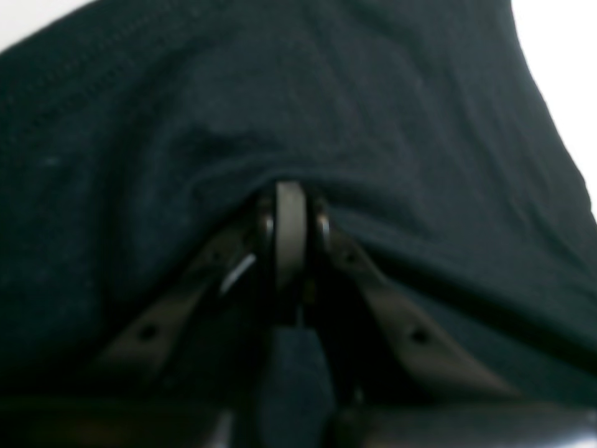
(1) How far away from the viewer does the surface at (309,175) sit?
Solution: Around 13.8 cm.
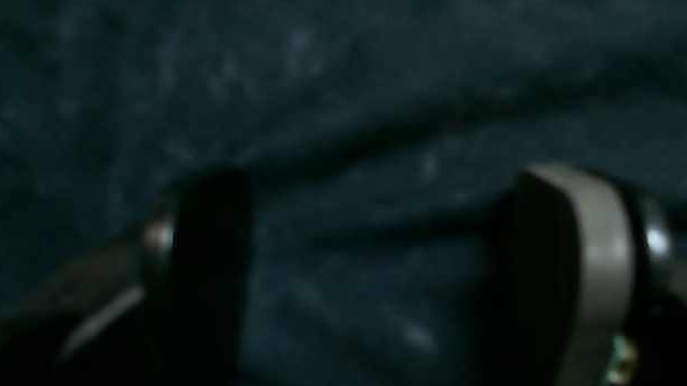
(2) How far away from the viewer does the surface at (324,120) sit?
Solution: Around 11.1 cm.
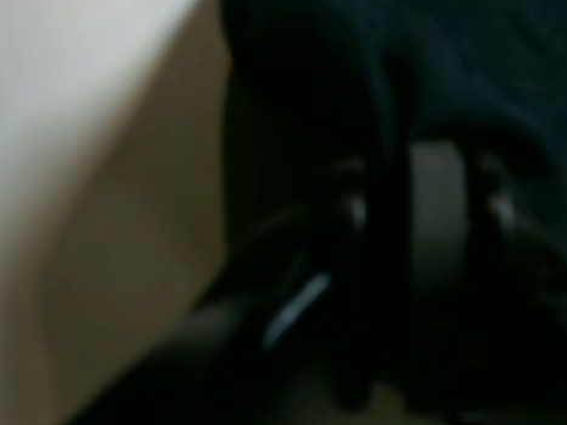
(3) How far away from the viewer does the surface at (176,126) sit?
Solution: Around 20.8 cm.
